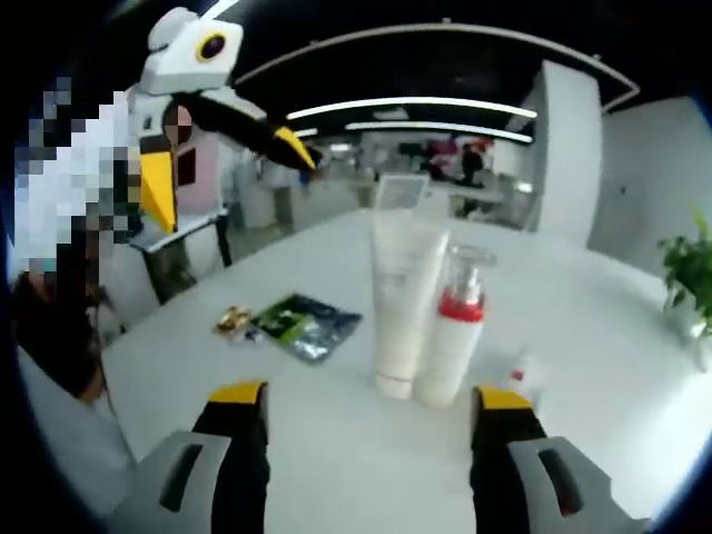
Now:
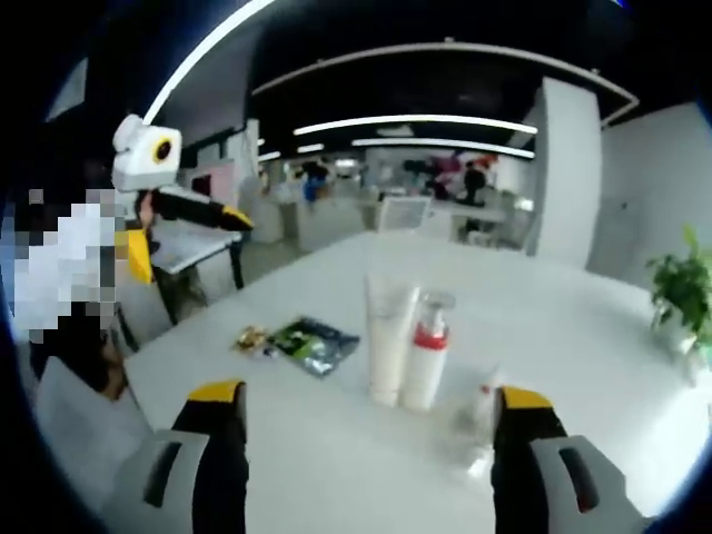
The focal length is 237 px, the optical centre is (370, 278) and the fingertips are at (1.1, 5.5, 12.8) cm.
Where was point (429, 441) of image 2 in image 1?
[452, 442]
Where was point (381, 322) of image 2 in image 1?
[393, 285]
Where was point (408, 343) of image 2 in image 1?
[431, 314]
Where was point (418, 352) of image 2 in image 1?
[445, 326]
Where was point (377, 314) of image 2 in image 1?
[389, 273]
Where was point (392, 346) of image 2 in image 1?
[408, 320]
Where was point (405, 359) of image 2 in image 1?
[425, 338]
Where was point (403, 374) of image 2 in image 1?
[420, 357]
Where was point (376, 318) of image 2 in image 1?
[387, 280]
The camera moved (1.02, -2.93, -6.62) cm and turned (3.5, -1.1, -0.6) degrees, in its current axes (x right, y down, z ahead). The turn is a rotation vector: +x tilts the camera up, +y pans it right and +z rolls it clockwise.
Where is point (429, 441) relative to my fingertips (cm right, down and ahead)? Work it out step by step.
Match in image 1: (452, 442)
Lens distortion: too large to triangulate
Estimated depth ≈ 23.5 cm
Right of the camera ≈ 7.4 cm
Down from the camera ≈ 20.1 cm
From the fingertips = (right, down, depth) - fingertips = (7.4, 20.1, 23.5) - (1.1, 5.5, 12.8) = (6.3, 14.6, 10.7) cm
Would closing now pinch that exact spot? no
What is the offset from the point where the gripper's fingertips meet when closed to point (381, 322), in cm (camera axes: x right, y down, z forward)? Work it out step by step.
Match in image 1: (393, 285)
Lens distortion: small
With the camera's turn undone = (393, 285) rotated by (-3.5, 1.1, 0.6) degrees = (398, 300)
Parallax in y = 300 - 322 = -22 px
Pixels from centre = 300 - 278 = 22 px
Depth = (focal length * move down - pixels from centre * move ahead) / parallax = (237 * (-2.93) - 22 * (-6.62)) / (-22) = (-694.41 - (-145.64)) / (-22) = -548.77 / (-22) = 24.9 cm
Right of the camera = (x - centre x) * depth / focal length = (381 - 370) * 24.9 / 237 = 1.2 cm
Down from the camera = (y - centre y) * depth / focal length = (322 - 278) * 24.9 / 237 = 4.6 cm
From the fingertips = (right, down, depth) - fingertips = (1.2, 4.6, 24.9) - (1.1, 5.5, 12.8) = (0.1, -0.9, 12.1) cm
Would closing now pinch that exact spot? no
